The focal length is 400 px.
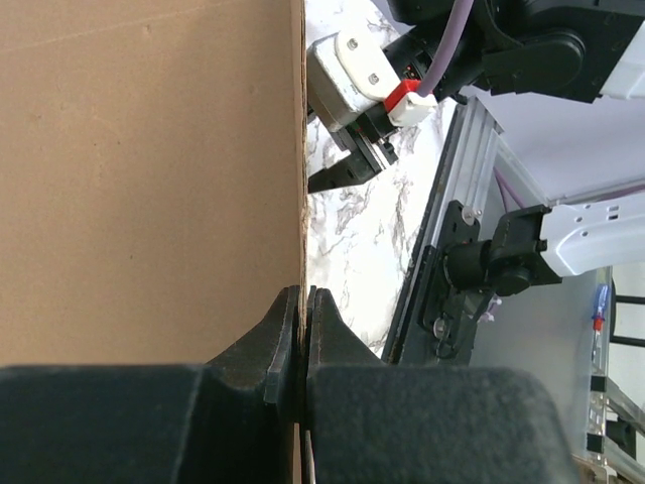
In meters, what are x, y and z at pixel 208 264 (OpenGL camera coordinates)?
(-0.048, -0.007, -0.160)

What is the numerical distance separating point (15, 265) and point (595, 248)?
44.4 centimetres

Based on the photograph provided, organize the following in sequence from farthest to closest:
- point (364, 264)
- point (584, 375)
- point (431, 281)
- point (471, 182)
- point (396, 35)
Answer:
1. point (584, 375)
2. point (471, 182)
3. point (396, 35)
4. point (431, 281)
5. point (364, 264)

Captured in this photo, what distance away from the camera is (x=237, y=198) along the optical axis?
0.16 metres

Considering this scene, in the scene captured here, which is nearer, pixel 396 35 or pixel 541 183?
pixel 396 35

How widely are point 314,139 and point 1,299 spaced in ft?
1.09

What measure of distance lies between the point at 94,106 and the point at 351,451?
0.19m

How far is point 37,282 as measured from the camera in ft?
0.54

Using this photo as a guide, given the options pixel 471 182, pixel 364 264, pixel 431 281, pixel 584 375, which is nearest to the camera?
pixel 364 264

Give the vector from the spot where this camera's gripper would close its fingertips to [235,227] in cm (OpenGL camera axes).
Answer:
(-3.0, 2.7, -1.0)

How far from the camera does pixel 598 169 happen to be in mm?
688

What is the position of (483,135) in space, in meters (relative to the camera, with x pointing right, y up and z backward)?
(0.264, 0.187, -0.660)

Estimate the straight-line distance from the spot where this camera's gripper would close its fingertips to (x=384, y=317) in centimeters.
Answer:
32.6

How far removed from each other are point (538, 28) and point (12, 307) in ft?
1.00

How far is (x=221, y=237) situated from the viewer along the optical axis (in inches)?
6.29

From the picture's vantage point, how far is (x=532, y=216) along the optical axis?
43.8 centimetres

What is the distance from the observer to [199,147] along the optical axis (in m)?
0.16

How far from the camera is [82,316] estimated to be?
6.41 inches

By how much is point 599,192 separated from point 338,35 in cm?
72.8

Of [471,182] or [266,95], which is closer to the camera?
[266,95]

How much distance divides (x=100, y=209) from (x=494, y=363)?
566 millimetres

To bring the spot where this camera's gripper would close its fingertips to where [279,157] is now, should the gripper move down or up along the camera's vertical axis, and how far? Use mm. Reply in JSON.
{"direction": "up", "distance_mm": 54}

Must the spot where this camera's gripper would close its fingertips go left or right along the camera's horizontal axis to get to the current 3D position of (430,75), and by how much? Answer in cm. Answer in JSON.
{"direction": "right", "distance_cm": 6.6}

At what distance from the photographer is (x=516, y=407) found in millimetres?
32

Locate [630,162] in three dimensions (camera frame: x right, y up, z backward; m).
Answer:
(0.510, 0.141, -0.654)

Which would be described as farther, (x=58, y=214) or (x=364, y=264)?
(x=364, y=264)

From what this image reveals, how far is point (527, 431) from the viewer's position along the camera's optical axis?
3.1cm
